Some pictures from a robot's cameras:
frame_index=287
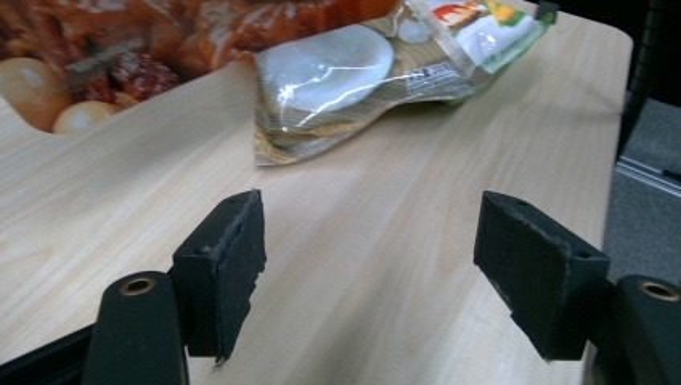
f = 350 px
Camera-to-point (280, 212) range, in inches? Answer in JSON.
{"estimate_in": 7.5}
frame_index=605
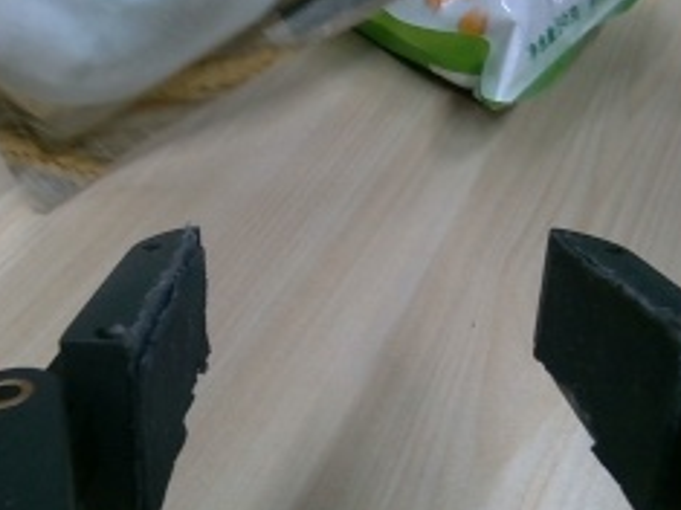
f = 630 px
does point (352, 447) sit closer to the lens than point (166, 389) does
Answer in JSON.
{"estimate": false}
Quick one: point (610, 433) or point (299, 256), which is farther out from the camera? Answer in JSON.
{"estimate": "point (299, 256)"}
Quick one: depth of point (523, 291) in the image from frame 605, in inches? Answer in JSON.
{"estimate_in": 7.5}
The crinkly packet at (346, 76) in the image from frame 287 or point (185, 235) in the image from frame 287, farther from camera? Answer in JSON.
{"estimate": "crinkly packet at (346, 76) in the image from frame 287"}
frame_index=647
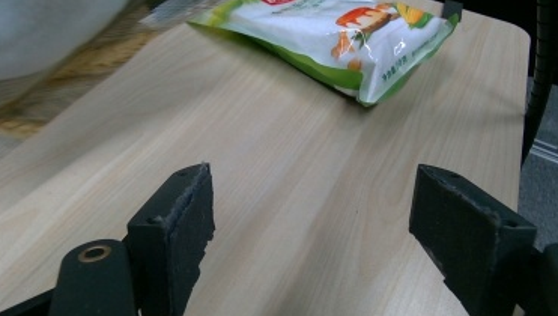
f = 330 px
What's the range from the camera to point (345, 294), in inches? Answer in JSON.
{"estimate_in": 6.2}
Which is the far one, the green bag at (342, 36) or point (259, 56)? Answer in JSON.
{"estimate": "point (259, 56)"}
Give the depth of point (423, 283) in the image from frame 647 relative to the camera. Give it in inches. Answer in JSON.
{"estimate_in": 6.4}
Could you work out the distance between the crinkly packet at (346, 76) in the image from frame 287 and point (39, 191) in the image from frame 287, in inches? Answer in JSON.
{"estimate_in": 7.3}
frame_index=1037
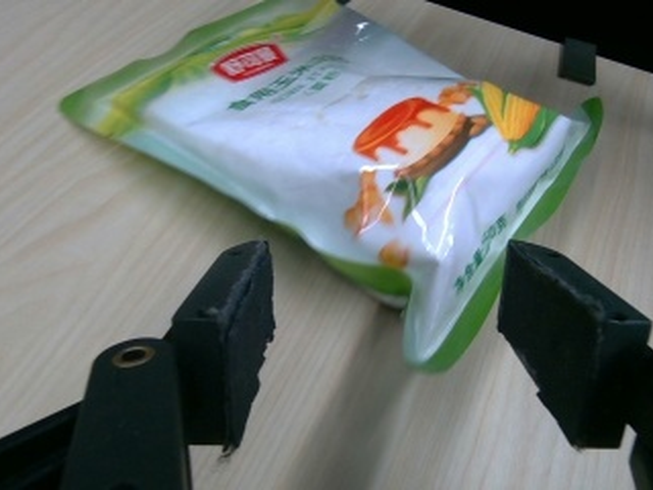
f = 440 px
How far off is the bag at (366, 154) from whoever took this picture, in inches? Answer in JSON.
{"estimate_in": 5.8}
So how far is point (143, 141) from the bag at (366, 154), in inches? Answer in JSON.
{"estimate_in": 3.7}
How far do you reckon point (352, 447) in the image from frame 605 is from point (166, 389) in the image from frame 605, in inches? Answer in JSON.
{"estimate_in": 3.5}
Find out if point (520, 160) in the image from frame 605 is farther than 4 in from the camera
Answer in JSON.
{"estimate": true}
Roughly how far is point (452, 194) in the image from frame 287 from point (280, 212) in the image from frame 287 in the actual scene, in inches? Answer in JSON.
{"estimate_in": 4.0}
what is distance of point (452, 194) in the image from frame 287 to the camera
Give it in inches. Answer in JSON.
{"estimate_in": 8.1}
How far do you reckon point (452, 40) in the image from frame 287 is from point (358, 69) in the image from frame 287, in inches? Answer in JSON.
{"estimate_in": 2.8}
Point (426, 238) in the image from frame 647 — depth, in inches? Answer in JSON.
{"estimate_in": 3.7}
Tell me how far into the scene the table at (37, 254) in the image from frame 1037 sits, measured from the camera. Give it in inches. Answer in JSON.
{"estimate_in": 6.7}
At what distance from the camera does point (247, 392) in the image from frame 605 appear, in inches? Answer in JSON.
{"estimate_in": 6.4}
